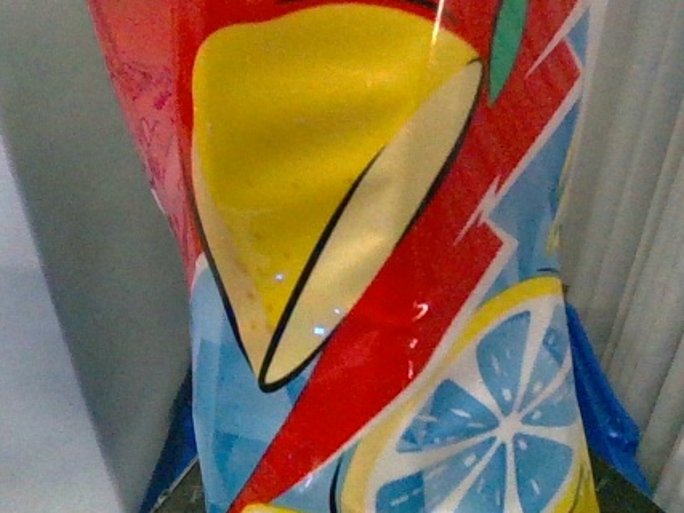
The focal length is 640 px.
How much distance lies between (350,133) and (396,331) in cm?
2.0

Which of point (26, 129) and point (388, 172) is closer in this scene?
point (388, 172)

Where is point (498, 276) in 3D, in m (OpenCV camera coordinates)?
(0.016, 0.002, 0.065)

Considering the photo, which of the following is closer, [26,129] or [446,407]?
[446,407]

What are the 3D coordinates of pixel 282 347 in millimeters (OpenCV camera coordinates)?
(-6, 9, 64)

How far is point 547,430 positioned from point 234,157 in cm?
4.3

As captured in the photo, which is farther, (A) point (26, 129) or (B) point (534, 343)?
(A) point (26, 129)

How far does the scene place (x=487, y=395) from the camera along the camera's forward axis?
6.4cm

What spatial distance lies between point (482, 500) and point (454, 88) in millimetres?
41

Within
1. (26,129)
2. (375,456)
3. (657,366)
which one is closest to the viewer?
(375,456)

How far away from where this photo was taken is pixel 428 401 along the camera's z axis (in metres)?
0.063

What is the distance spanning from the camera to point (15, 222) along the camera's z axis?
0.300 meters

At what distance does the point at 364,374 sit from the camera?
6.3 centimetres

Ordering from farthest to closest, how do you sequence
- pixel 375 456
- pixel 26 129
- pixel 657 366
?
pixel 657 366 → pixel 26 129 → pixel 375 456

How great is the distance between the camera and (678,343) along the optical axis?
54.6cm

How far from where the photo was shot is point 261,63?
63 mm

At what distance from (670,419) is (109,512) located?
465 millimetres

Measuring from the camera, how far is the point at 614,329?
0.678 m

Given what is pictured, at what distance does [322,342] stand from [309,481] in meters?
0.014

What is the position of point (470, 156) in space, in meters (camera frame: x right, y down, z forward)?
(0.013, -0.010, 0.064)

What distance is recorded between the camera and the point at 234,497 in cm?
6.7

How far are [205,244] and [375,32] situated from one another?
0.089 ft

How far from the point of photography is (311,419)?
64 mm
